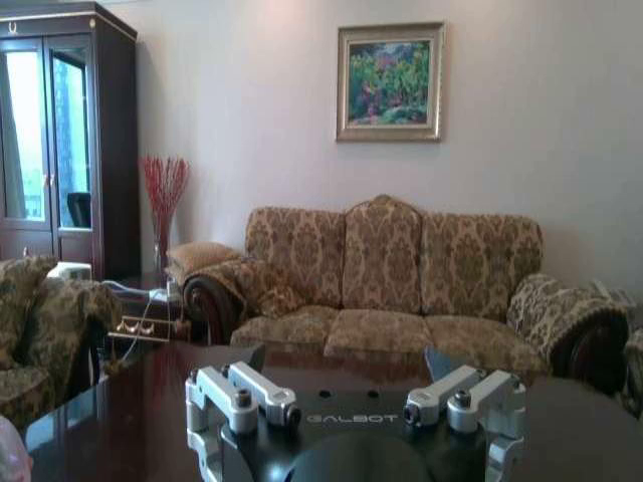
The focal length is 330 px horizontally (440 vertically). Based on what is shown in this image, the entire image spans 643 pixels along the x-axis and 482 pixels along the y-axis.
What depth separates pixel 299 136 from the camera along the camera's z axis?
267.6cm

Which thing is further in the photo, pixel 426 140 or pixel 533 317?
pixel 426 140

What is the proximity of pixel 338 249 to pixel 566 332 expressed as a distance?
136.4 centimetres

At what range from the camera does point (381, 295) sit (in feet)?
7.365

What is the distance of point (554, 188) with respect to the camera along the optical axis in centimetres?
234.6

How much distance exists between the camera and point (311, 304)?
2.300m

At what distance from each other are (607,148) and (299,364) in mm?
2458

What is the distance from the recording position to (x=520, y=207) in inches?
94.07

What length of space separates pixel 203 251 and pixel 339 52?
1552 millimetres

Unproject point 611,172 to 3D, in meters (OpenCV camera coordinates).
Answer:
(2.019, -0.384, 2.276)

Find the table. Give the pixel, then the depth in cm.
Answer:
(112, 411), 96.0 cm

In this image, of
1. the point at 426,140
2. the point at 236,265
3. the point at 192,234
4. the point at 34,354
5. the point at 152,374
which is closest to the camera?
the point at 152,374

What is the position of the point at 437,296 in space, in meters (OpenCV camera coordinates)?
(0.756, 0.256, 2.170)

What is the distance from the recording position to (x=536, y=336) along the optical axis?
1669 millimetres

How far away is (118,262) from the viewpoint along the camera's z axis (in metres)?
2.767

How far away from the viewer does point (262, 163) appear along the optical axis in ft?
9.010

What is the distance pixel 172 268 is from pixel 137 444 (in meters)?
1.830

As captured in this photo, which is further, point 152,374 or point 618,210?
point 618,210
